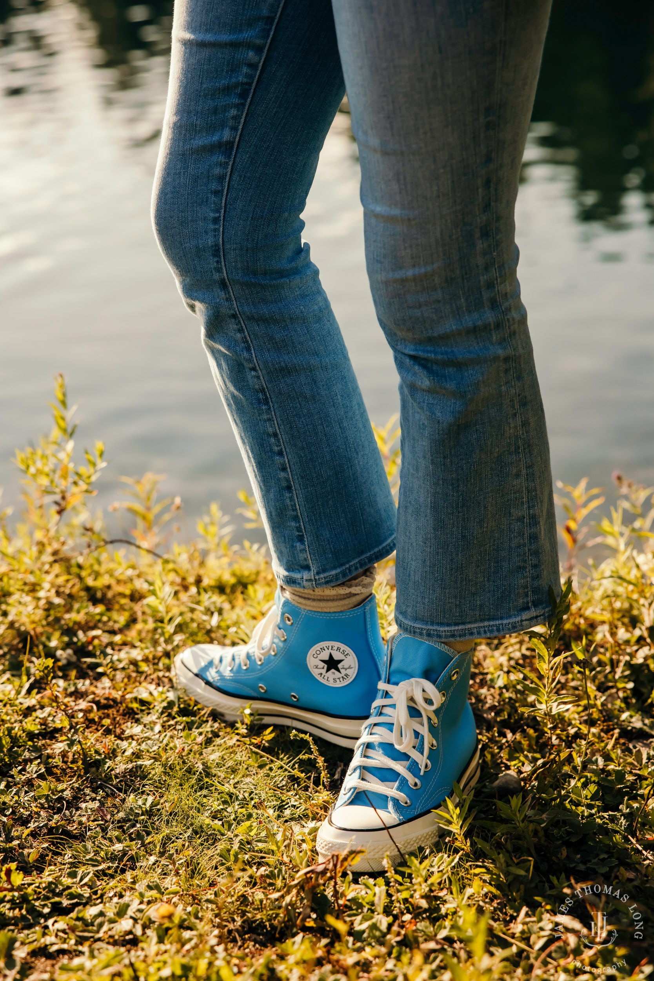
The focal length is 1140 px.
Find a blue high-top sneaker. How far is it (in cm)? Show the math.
Location: (407, 756)
Opposite edges: (362, 870), (448, 648)
Apparent size = sqrt((448 - 362)**2 + (870 - 648)**2) = 238 px
True size ~ 22.2 cm
Distance = focal length * true size / apparent size = 1140 * 22.2 / 238 = 106.3 cm
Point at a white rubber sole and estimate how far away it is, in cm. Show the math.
Location: (269, 710)
Opposite edges: (178, 683), (357, 738)
Apparent size = sqrt((357 - 178)**2 + (738 - 683)**2) = 187 px
True size ~ 20.2 cm
Distance = focal length * true size / apparent size = 1140 * 20.2 / 187 = 123.1 cm
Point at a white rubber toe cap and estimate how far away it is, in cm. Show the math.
Location: (361, 818)
Opposite edges: (329, 817), (396, 819)
Apparent size = sqrt((396 - 329)**2 + (819 - 817)**2) = 67 px
True size ~ 6.0 cm
Distance = focal length * true size / apparent size = 1140 * 6.0 / 67 = 102.1 cm
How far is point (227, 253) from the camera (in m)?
1.080
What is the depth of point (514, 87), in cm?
91.3
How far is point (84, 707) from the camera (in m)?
1.250
